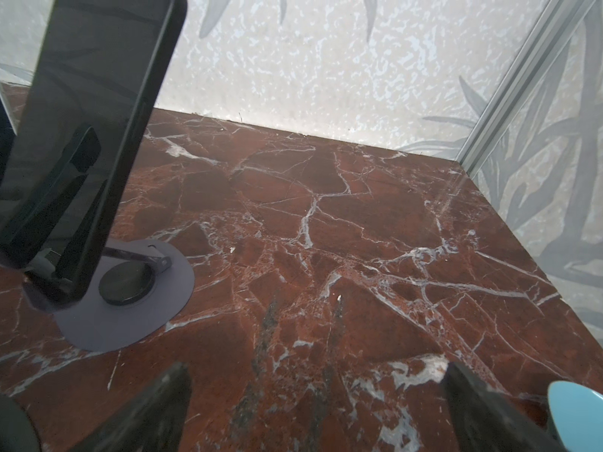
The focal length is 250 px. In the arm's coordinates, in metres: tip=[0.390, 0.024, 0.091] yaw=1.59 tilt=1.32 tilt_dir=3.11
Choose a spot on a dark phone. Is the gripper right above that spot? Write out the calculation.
Dark phone: pixel (110, 41)
Going straight down, the gripper lands at: (292, 432)
Gap right in the image: about -0.102 m
Gap up in the image: about 0.093 m
Image right, in the arm's axes = (cos(yaw), sin(yaw)) = (cos(1.59), sin(1.59)) = (-0.019, 1.000)
Image up, in the arm's axes = (-sin(yaw), cos(yaw)) = (-1.000, -0.019)
Move = gap right * image right + gap up * image up = -0.102 * (-0.019, 1.000) + 0.093 * (-1.000, -0.019) = (-0.091, -0.104) m
Goal = tip + move = (0.390, 0.024) + (-0.091, -0.104) = (0.299, -0.080) m
Length of the move = sqrt((-0.091)^2 + (-0.104)^2) = 0.138 m
Lined up (within 0.02 m)? 0.138 >= 0.02, so no
